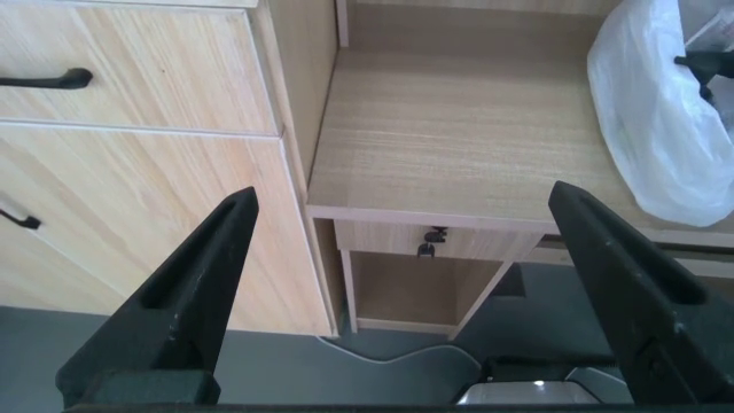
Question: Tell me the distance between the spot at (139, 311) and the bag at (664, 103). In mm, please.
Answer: 489 mm

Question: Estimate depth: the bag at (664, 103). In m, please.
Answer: 0.39 m

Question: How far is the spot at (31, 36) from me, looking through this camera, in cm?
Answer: 29 cm

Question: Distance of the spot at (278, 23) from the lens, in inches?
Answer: 12 in

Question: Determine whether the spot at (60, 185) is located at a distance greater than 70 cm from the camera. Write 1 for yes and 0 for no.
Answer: 0

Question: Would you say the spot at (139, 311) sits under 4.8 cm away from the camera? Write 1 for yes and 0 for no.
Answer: 0

